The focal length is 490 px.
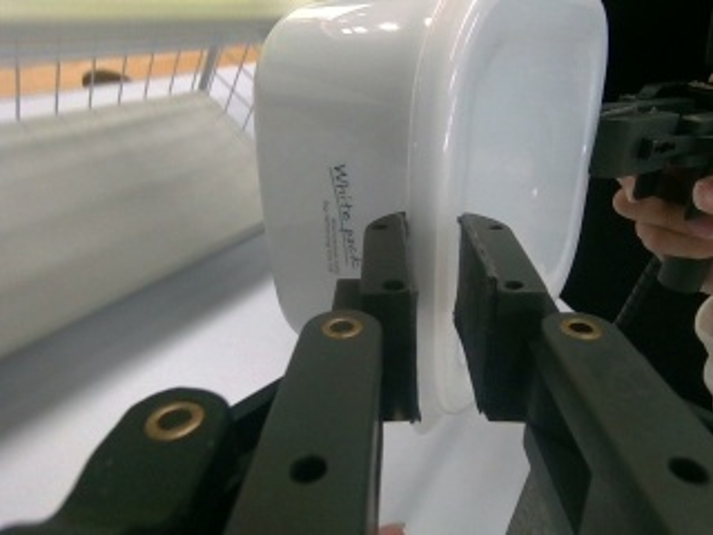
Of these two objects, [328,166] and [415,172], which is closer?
[415,172]

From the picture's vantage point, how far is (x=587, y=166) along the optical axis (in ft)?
0.604

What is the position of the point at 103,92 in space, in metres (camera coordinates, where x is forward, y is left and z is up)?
(0.425, 0.211, 0.147)

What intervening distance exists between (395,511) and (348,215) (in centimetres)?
25.6

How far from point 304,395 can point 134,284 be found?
0.301m

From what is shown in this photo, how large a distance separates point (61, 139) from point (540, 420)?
1.321ft

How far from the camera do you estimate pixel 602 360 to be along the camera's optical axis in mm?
65

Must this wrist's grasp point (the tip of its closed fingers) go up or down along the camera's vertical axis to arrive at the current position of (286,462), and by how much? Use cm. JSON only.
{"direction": "down", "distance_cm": 2.5}

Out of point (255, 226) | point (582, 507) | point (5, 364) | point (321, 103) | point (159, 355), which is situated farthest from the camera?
point (255, 226)

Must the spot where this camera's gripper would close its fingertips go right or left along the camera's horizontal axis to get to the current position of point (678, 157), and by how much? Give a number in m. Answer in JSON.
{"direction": "right", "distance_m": 0.120}

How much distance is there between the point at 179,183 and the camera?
1.303ft

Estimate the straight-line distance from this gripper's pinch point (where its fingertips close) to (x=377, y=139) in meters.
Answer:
0.035

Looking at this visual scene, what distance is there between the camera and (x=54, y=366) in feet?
0.957

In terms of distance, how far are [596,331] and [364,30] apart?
0.313 ft

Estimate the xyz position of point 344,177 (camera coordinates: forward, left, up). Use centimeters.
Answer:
(14.1, 0.3, 2.6)

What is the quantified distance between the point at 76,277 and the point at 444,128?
0.946 feet

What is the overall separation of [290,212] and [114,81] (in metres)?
0.367

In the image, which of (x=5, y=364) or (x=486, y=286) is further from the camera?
(x=5, y=364)

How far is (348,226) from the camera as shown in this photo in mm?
150

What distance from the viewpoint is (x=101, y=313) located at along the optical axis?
1.058 feet

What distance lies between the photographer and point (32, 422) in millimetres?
271

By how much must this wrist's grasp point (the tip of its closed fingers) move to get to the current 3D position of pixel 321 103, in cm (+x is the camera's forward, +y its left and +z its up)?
(2.9, 2.4, 4.1)

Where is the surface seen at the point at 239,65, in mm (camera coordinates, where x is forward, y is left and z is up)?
(541, 127, 221)

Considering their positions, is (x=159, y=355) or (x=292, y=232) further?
(x=159, y=355)

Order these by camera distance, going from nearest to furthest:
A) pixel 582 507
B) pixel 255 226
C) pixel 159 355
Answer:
pixel 582 507
pixel 159 355
pixel 255 226

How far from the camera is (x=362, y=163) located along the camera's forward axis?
133 millimetres

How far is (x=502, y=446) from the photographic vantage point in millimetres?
401
